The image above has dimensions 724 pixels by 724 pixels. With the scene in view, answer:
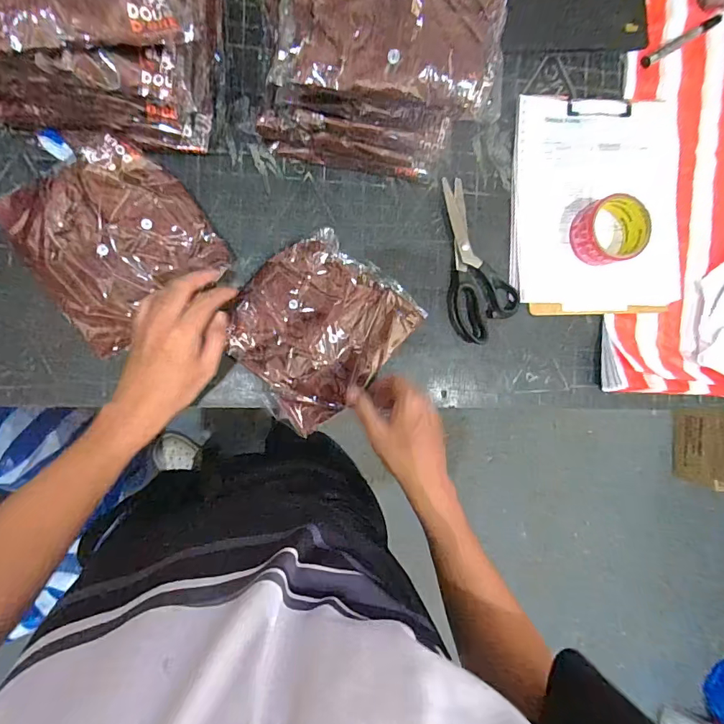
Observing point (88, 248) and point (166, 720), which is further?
point (88, 248)

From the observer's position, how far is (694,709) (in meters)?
1.611

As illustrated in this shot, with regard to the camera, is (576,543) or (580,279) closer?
(580,279)

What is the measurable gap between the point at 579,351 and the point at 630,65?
409 mm

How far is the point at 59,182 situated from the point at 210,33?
24.5 centimetres

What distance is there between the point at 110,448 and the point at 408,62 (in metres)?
0.447

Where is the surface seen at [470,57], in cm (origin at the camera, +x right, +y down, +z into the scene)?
(10.4, -29.1, 42.9)

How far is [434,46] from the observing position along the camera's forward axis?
1.370ft

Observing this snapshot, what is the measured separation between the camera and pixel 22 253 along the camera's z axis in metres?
0.513

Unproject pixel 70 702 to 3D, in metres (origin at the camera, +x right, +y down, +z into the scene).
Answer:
(-0.133, 0.155, 0.205)

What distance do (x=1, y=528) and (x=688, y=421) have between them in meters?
1.796

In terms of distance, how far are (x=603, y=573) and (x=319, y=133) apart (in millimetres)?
1747

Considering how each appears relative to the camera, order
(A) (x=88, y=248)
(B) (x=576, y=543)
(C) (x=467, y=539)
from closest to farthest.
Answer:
(C) (x=467, y=539) < (A) (x=88, y=248) < (B) (x=576, y=543)

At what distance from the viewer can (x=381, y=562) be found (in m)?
0.424

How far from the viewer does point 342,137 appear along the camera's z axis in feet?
1.695

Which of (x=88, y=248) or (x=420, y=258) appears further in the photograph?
(x=420, y=258)

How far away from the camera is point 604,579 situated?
5.248 ft

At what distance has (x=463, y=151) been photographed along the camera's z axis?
60.3 centimetres

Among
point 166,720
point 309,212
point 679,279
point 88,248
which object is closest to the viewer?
point 166,720

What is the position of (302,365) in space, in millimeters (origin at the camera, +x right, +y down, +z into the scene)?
(-71, 5, 542)

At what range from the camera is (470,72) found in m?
0.427

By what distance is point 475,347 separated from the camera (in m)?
0.618

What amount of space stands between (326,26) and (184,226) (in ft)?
0.853
